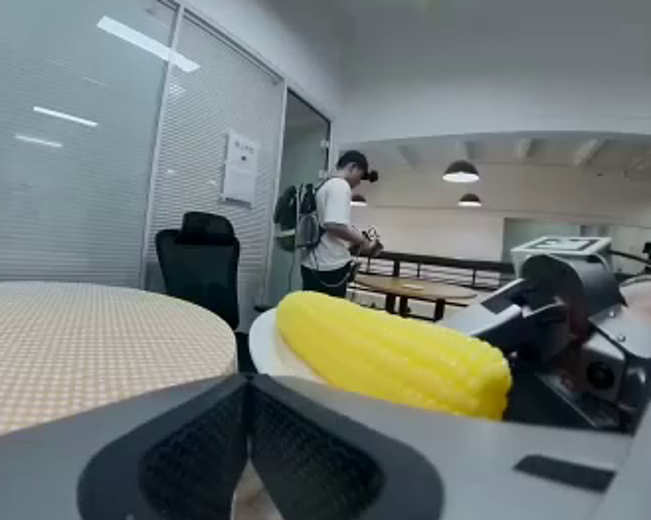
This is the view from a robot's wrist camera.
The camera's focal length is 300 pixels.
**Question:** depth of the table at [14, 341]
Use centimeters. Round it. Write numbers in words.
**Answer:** Thirty-nine centimetres

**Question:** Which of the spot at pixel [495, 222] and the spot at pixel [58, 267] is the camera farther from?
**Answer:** The spot at pixel [495, 222]

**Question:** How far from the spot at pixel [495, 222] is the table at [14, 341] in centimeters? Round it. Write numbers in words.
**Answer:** Four hundred fourteen centimetres

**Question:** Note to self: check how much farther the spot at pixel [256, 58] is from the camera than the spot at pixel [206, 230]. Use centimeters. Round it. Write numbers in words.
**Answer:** Forty-three centimetres

